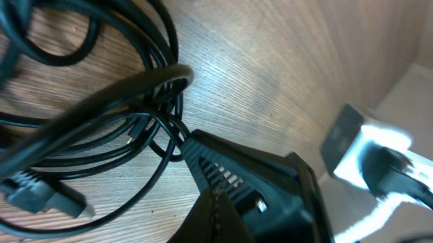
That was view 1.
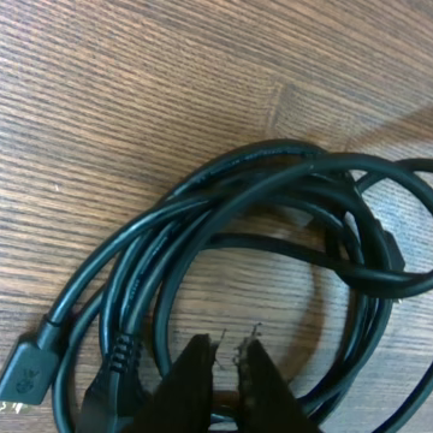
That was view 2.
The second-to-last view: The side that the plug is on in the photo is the left.
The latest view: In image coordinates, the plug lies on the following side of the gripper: left.
